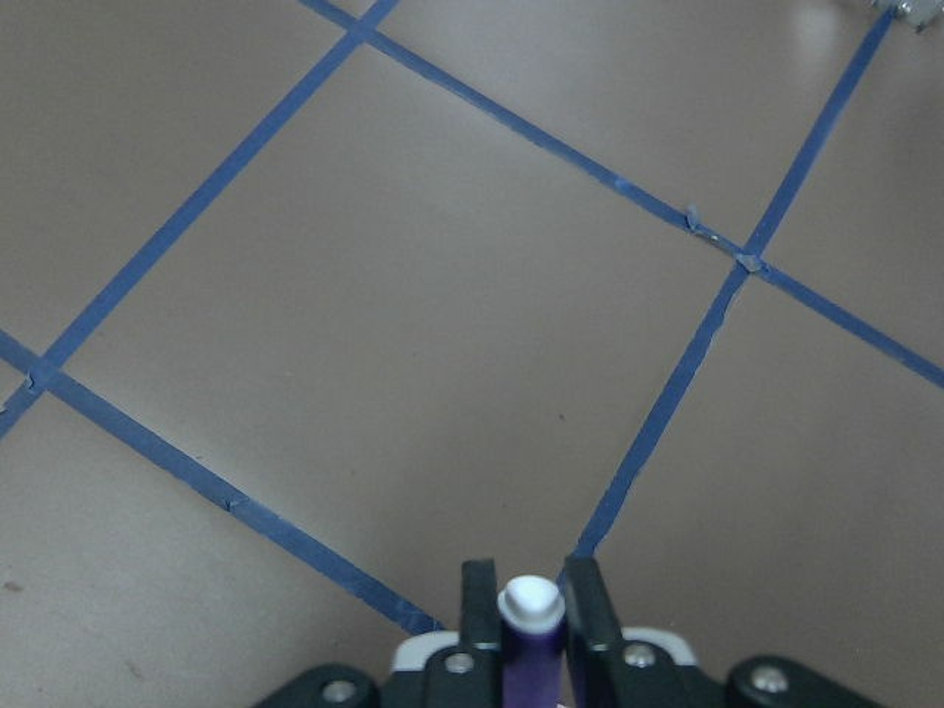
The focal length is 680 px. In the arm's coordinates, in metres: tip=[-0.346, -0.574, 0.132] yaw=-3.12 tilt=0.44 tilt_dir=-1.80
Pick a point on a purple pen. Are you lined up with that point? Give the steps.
Purple pen: at (528, 601)
Going straight down, the gripper lands at: (528, 601)
Gap right in the image ≈ -0.004 m
Gap up in the image ≈ 0.001 m
Image right, in the arm's axes = (cos(yaw), sin(yaw)) = (cos(-3.12), sin(-3.12)) = (-1.000, -0.022)
Image up, in the arm's axes = (-sin(yaw), cos(yaw)) = (0.022, -1.000)
Move = gap right × image right + gap up × image up = -0.004 × (-1.000, -0.022) + 0.001 × (0.022, -1.000) = (0.004, -0.001) m
Target = tip + move = (-0.346, -0.574) + (0.004, -0.001) = (-0.342, -0.575) m
Length of the move = √(0.004² + (-0.001)²) = 0.004 m
Lined up (within 0.02 m)? 0.004 < 0.02, so yes
